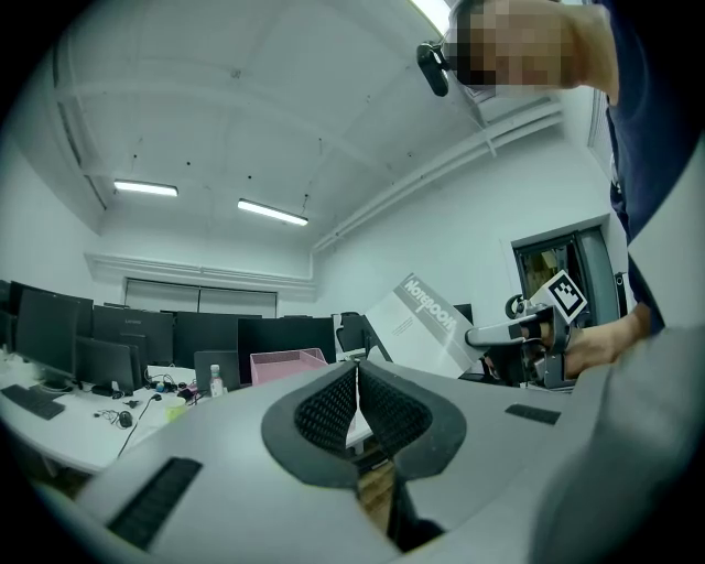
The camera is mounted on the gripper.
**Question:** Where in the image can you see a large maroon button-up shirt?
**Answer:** I can't spot any large maroon button-up shirt.

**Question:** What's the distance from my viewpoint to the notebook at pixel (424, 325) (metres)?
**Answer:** 0.26 m, roughly.

